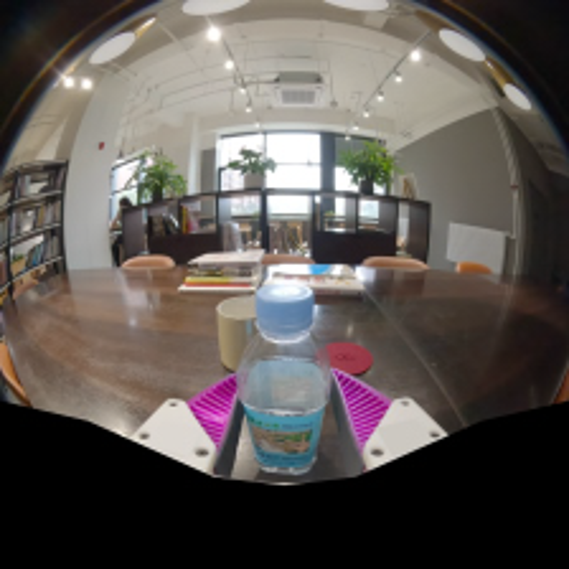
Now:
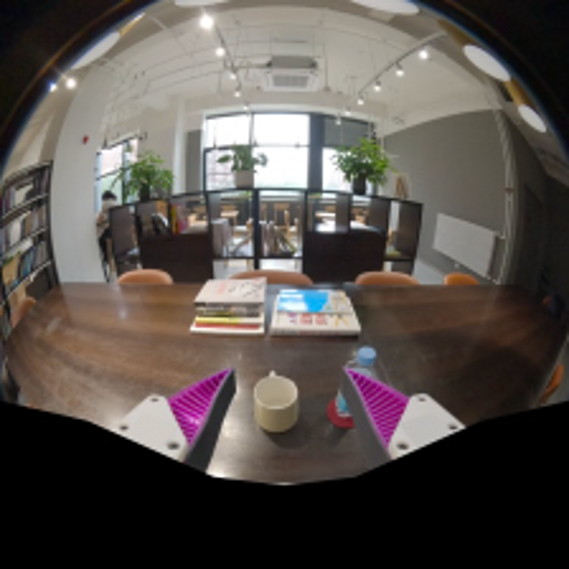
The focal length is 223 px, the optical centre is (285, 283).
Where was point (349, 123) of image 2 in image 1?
[358, 140]
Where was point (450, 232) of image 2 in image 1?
[462, 240]
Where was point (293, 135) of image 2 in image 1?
[305, 154]
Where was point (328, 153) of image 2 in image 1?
[340, 170]
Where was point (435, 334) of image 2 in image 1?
[451, 299]
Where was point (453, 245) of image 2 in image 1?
[465, 252]
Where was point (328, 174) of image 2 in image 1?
hidden
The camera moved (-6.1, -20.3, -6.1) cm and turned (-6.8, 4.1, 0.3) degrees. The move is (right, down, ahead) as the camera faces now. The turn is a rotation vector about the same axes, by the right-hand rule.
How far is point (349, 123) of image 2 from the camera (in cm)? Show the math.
Match in image 1: (358, 140)
Lens distortion: too large to triangulate
Depth ≈ 499.1 cm
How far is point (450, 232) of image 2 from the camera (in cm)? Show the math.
Match in image 1: (462, 240)
Lens distortion: too large to triangulate
Depth ≈ 296.2 cm
